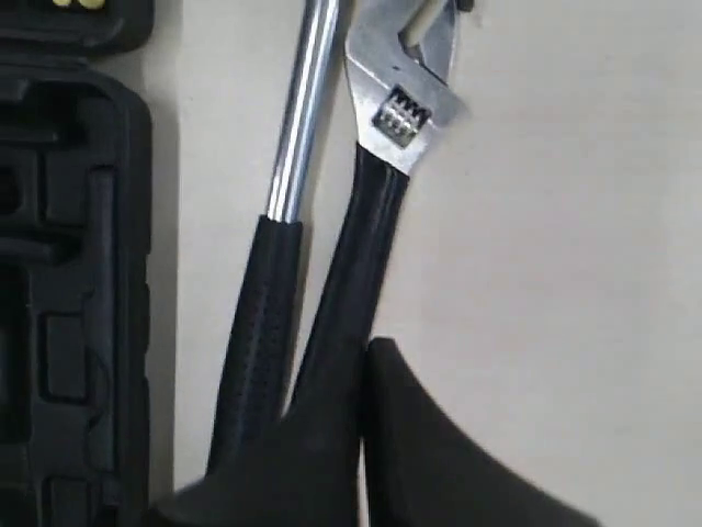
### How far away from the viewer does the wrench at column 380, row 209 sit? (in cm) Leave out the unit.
20.9

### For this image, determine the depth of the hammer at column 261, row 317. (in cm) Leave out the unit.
20.8

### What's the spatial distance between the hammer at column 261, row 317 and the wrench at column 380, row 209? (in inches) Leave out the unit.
2.4

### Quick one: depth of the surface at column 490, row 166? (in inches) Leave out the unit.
8.2

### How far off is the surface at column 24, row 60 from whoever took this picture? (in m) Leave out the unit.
0.181

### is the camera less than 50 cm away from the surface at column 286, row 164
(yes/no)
Yes.

